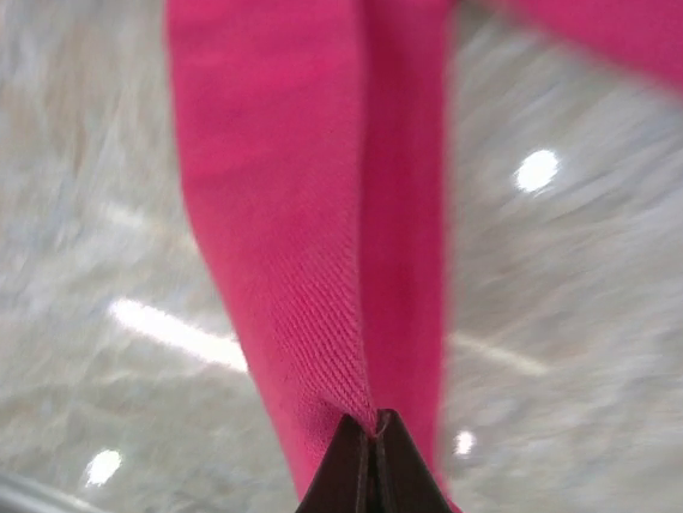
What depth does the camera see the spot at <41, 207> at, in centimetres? 26.2 centimetres.
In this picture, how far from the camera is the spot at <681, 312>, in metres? 0.212 metres.
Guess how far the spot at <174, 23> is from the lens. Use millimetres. 228 millimetres.
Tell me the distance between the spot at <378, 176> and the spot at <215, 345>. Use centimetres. 12.7 centimetres.
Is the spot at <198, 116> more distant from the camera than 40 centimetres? No.
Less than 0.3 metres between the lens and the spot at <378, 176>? Yes.
